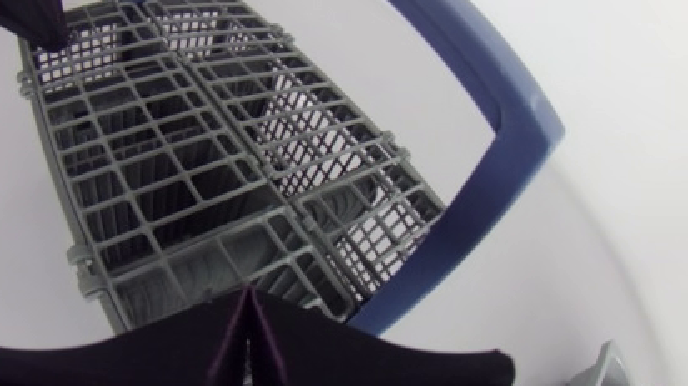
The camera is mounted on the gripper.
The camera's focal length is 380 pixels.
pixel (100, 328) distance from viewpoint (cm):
17.9
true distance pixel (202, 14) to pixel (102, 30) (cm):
6.3
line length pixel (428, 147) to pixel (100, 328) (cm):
37.0
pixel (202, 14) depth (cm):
19.8
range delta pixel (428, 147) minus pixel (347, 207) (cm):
27.2
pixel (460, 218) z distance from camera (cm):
7.7
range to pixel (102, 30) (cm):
15.7
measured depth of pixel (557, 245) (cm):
44.1
